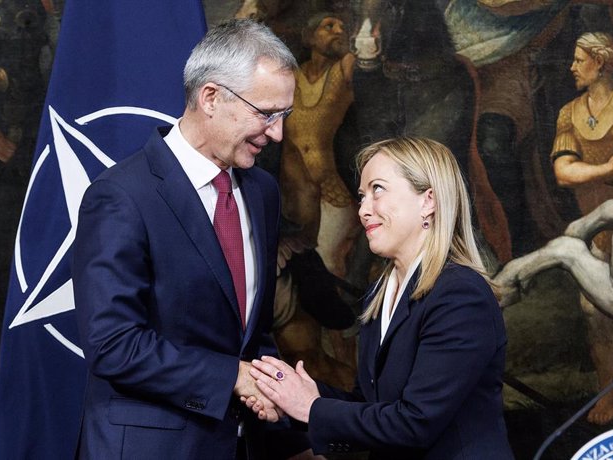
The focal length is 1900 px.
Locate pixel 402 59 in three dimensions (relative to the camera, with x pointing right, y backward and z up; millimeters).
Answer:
(462, -9152, 820)

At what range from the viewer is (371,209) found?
5748mm

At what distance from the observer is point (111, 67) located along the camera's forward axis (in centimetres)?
756

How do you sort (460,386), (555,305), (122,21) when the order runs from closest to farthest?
1. (460,386)
2. (122,21)
3. (555,305)

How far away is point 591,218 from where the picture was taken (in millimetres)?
8931

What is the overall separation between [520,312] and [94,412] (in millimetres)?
3729

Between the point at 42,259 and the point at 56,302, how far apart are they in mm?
181

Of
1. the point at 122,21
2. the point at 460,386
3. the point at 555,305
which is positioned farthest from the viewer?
the point at 555,305

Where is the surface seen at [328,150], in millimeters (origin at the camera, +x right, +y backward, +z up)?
(108, -9352, 391)

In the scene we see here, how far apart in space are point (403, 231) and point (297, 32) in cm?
374

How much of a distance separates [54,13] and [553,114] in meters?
2.50

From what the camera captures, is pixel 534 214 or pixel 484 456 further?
pixel 534 214

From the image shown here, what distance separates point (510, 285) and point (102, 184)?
3805 millimetres

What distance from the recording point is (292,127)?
30.8ft

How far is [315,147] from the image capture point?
30.7 ft

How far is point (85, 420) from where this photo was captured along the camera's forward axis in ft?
19.4

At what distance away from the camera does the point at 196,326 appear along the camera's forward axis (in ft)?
18.8

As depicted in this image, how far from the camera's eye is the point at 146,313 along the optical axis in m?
5.63

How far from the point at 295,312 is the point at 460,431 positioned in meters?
4.13

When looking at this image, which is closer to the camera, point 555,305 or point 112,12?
point 112,12

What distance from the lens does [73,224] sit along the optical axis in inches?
298

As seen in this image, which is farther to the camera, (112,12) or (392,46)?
(392,46)

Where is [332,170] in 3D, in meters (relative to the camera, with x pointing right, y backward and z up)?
(0.13, -9.37, 0.29)
